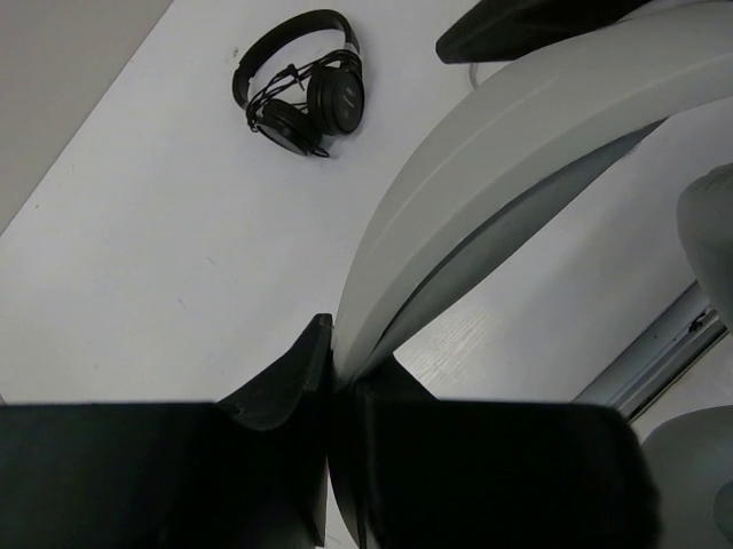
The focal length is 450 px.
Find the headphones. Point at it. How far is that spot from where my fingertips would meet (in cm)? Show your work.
Where the fingertips would meet: at (348, 328), depth ≈ 14.9 cm
Headphones: at (332, 111), depth ≈ 44.7 cm
Ahead = object depth − fingertip depth = 44.7 − 14.9 = 29.8 cm
Right of the fingertips ≈ -2.8 cm
Down from the fingertips ≈ -18.3 cm
Distance = √(ahead² + right² + down²) = √(29.8² + (-2.8)² + (-18.3)²) = 35.1 cm
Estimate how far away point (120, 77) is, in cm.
62.3
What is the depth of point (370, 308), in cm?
8.5
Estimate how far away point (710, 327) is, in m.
0.369
